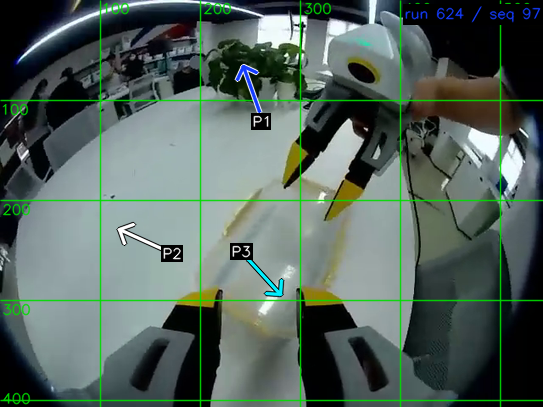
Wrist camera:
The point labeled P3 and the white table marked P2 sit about 0.287 metres from each other.
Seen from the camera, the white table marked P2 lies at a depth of 0.236 metres.
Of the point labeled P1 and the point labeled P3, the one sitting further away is the point labeled P1.
